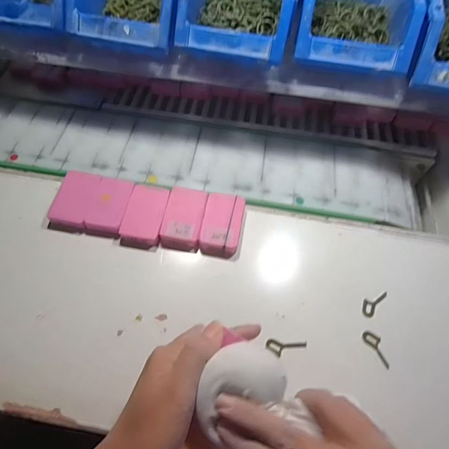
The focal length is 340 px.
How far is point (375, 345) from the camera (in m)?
0.350
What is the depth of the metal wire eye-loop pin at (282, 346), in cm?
34.7
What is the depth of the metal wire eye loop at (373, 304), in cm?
37.7
